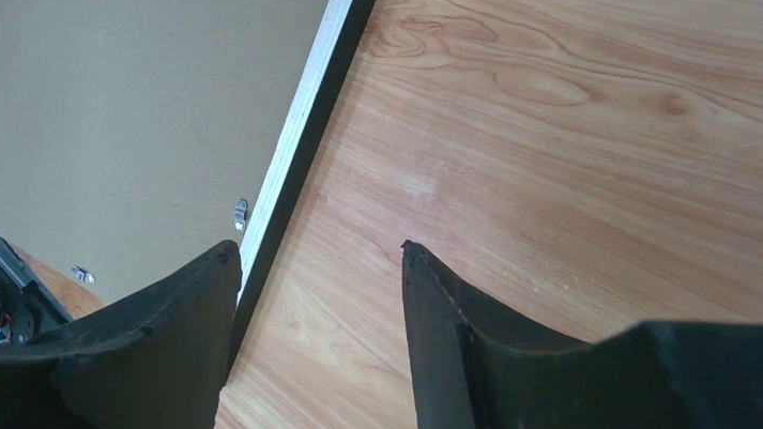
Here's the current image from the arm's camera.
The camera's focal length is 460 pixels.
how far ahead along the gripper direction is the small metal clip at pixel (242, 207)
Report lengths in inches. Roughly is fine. approx. 5 in
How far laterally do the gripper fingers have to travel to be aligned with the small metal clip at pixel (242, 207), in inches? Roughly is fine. left 2 in
